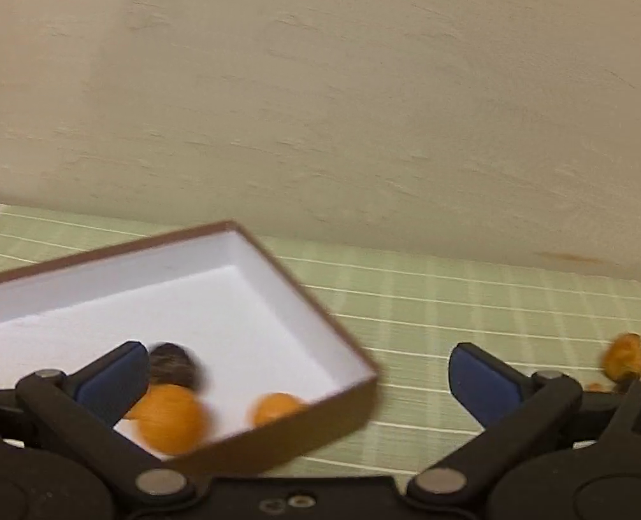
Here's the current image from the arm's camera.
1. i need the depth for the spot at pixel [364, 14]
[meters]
0.377 meters or so.
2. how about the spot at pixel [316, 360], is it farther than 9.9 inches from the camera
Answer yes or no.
Yes
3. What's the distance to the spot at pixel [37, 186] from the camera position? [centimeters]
Close to 51.1 centimeters.
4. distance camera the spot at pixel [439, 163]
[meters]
Roughly 0.434 meters.
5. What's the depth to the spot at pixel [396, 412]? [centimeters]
Roughly 28.8 centimeters.
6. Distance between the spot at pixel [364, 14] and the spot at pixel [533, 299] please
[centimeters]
Looks like 29.5 centimeters.
